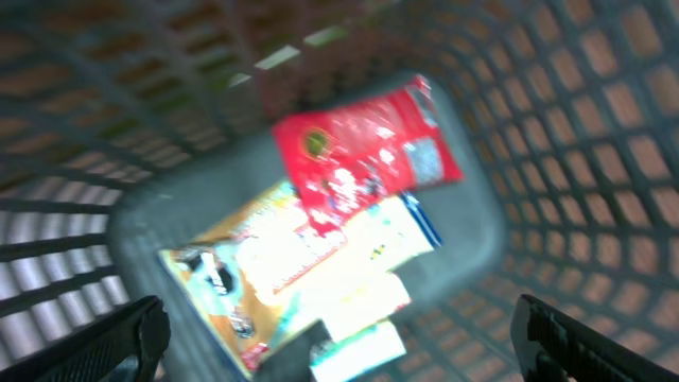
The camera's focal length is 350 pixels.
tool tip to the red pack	0.23 m
